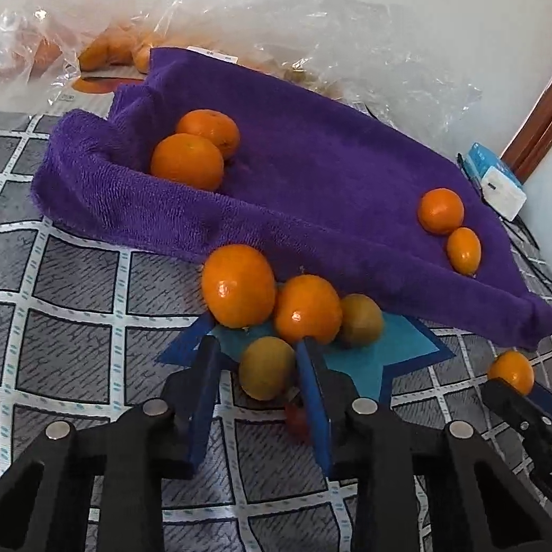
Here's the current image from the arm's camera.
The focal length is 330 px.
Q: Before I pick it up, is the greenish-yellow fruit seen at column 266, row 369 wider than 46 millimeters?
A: no
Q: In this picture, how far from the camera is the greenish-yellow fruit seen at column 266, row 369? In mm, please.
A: The z-distance from the camera to the greenish-yellow fruit seen at column 266, row 369 is 117 millimeters.
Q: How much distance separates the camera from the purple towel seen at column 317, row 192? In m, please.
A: The camera sees the purple towel seen at column 317, row 192 at a depth of 0.226 meters.
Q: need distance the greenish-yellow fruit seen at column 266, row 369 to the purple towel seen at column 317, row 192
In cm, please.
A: As the crow flies, the greenish-yellow fruit seen at column 266, row 369 to the purple towel seen at column 317, row 192 is 14.7 centimeters.
